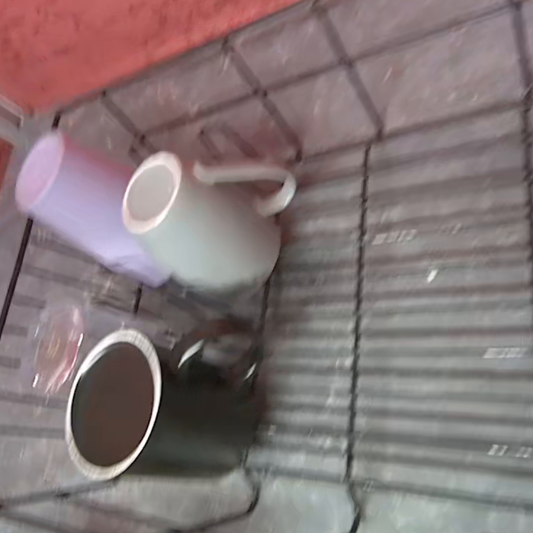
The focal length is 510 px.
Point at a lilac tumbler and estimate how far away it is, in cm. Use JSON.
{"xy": [71, 181], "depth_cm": 37.7}
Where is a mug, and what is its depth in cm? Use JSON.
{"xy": [203, 228], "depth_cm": 34.1}
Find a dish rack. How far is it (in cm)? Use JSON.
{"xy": [462, 311], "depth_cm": 33.5}
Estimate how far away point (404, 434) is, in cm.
33.0
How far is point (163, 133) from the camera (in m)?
0.58
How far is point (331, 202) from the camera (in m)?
0.42
